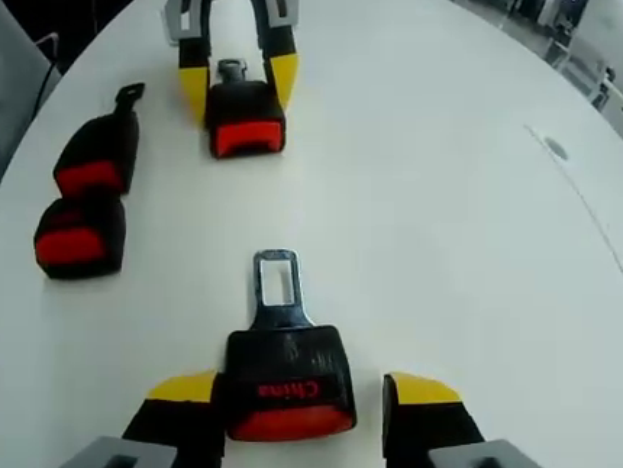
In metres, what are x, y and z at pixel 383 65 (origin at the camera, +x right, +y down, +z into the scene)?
(0.089, -0.204, 0.326)

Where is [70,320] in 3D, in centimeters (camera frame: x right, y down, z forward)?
(-13.0, 4.6, 12.3)

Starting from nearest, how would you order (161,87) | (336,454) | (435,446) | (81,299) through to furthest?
(435,446) < (336,454) < (81,299) < (161,87)

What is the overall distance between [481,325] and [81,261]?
0.23 metres

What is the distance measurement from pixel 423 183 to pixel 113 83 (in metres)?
0.33

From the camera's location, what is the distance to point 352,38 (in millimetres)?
362

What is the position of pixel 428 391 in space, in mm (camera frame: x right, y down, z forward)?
(41, 53, 90)

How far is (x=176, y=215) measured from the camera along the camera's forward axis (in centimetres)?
17.4

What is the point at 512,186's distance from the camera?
25.0 centimetres

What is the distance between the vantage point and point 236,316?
0.14m

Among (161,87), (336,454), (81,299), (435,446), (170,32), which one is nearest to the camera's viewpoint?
(435,446)

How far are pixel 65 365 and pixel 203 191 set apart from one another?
13.5 cm

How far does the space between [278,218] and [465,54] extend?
0.49 m

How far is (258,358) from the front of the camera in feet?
0.38

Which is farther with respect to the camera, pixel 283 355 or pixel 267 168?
pixel 267 168

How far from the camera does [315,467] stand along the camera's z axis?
10.7 centimetres

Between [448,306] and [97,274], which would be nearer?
[97,274]

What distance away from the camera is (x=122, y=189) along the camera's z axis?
164mm

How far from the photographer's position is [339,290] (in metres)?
0.16

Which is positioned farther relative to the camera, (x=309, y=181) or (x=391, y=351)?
(x=309, y=181)

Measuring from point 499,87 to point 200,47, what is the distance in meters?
0.43

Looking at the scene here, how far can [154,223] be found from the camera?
6.61 inches

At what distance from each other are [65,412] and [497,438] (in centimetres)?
23.1
